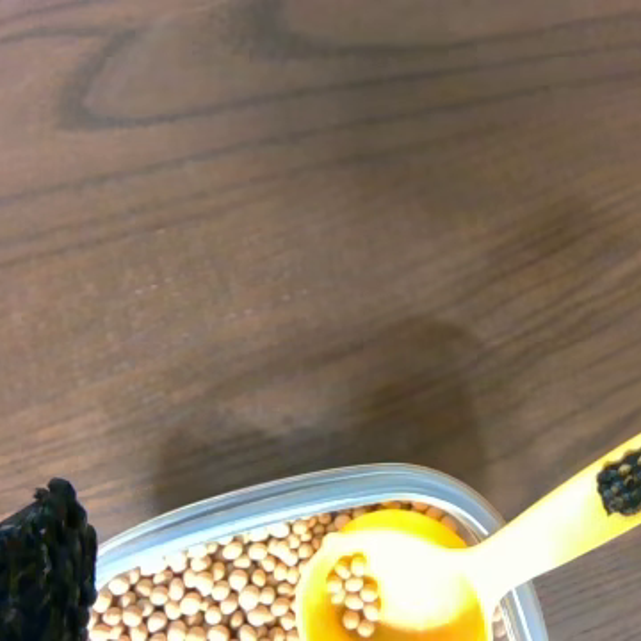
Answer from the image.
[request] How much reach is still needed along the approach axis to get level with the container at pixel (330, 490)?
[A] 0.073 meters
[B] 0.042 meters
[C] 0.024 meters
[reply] A
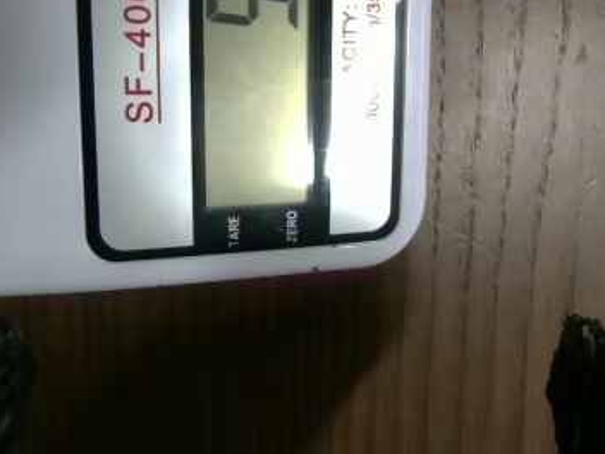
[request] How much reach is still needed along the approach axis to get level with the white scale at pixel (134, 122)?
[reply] 0.014 meters
